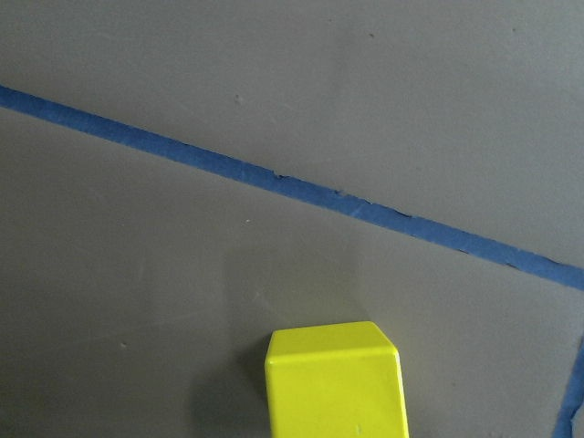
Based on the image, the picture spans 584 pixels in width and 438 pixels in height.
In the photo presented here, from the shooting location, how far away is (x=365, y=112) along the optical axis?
203 mm

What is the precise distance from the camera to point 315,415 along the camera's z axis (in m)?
0.152

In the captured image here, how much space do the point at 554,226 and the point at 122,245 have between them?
205 mm

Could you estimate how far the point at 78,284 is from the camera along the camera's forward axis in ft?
0.669

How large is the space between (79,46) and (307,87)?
112mm

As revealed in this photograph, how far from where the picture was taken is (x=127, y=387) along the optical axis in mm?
203

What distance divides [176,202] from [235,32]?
8.7 cm

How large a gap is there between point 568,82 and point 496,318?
117mm

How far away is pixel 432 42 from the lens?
20.3 centimetres

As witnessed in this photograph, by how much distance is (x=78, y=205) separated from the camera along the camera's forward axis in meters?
0.205

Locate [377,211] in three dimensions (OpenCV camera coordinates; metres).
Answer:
(0.040, -0.005, 0.202)

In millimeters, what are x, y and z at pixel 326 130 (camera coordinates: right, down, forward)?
(16, -44, 203)

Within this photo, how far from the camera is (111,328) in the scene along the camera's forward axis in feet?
0.667

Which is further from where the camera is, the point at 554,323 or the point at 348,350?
the point at 554,323

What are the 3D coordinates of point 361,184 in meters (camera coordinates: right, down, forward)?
(0.033, -0.017, 0.202)

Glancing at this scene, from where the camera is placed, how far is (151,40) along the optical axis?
0.205m

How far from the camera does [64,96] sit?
0.674ft

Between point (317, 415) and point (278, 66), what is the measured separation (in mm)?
154

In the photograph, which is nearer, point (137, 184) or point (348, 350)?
point (348, 350)

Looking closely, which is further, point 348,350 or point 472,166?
point 472,166

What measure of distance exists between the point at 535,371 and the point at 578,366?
21 millimetres
